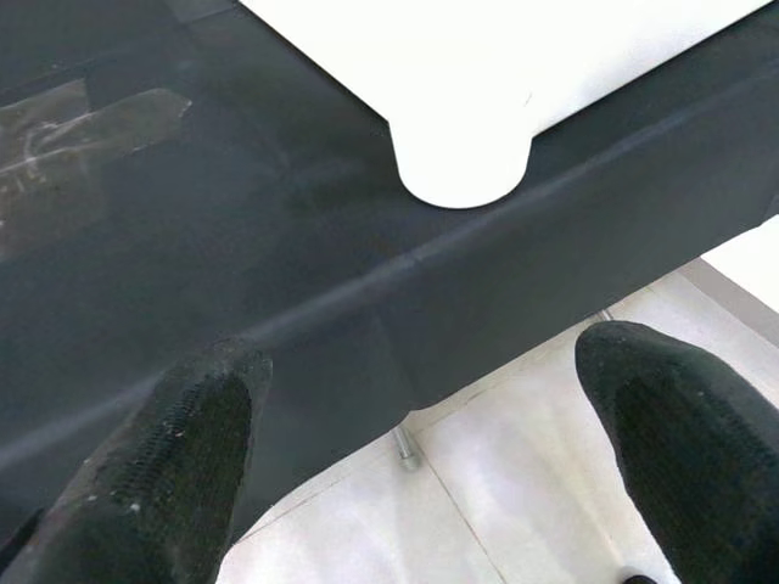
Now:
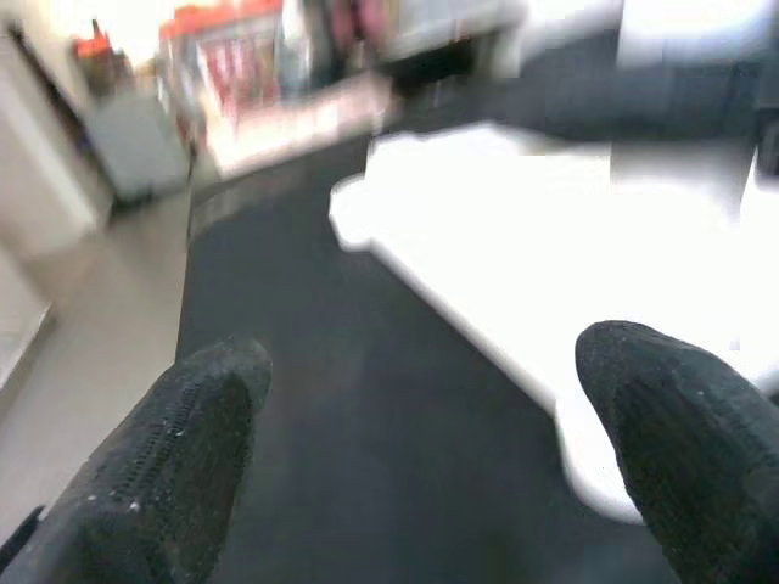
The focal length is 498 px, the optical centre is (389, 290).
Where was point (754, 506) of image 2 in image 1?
on the gripper
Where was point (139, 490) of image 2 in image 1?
on the gripper
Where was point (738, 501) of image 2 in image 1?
on the gripper
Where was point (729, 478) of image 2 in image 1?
on the gripper
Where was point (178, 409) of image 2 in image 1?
on the gripper
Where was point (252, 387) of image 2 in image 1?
on the gripper
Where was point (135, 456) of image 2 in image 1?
on the gripper
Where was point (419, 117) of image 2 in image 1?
out of view
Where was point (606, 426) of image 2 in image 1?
on the gripper
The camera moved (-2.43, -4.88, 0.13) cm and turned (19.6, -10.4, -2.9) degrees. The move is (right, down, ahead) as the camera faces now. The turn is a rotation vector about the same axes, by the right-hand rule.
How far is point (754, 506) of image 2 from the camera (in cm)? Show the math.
In image 1: it moves with the camera, so can't triangulate
Depth: about 5.7 cm
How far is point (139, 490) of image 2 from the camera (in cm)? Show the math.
In image 1: it moves with the camera, so can't triangulate
Depth: about 5.8 cm
